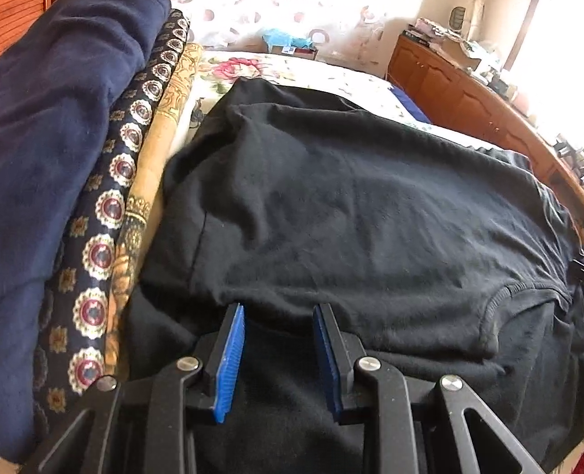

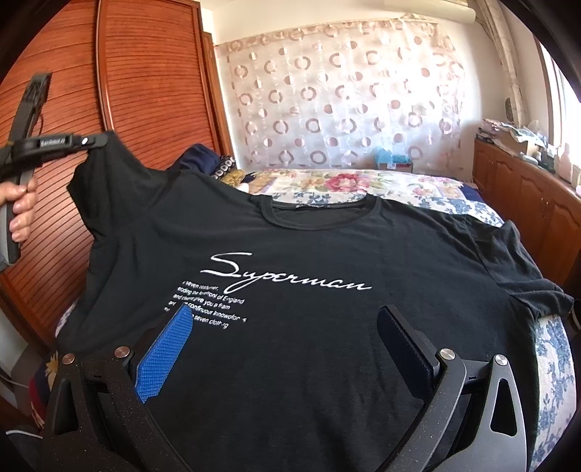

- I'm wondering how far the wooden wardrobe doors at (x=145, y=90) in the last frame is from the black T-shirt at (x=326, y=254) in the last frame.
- My estimate is 1101 mm.
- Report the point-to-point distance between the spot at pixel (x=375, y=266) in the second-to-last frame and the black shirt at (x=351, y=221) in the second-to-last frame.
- 34 mm
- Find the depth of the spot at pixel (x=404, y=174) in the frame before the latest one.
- Close to 231 mm.
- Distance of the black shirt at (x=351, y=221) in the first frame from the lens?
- 180 mm, roughly.
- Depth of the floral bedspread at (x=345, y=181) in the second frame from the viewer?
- The floral bedspread at (x=345, y=181) in the second frame sits about 1238 mm away.
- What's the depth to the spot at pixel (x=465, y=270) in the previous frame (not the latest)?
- 181 mm from the camera.
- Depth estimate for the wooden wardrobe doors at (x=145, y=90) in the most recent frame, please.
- Close to 719 mm.
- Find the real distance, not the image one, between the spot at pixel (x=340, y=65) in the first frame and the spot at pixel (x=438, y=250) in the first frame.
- Roughly 2098 mm.
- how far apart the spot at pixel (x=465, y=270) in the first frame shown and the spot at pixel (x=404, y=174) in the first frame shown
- Roughly 100 mm.
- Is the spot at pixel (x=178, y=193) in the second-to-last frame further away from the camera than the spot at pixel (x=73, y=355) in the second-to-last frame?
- Yes.
